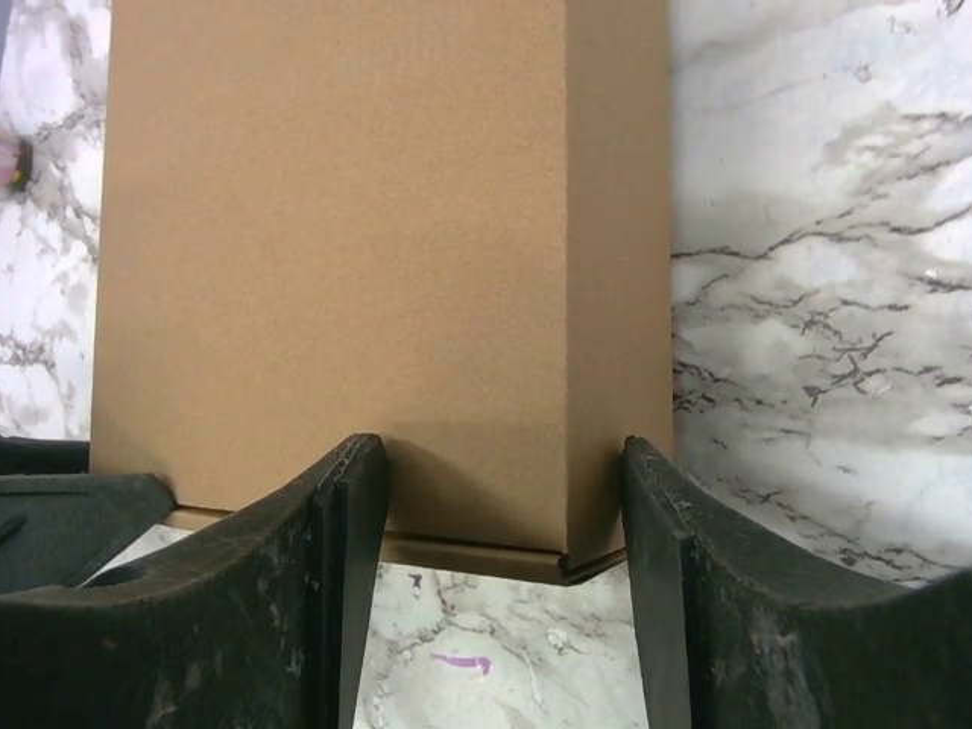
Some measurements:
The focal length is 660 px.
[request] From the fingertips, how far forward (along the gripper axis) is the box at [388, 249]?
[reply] about 1.4 in
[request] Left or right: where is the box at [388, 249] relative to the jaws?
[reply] left
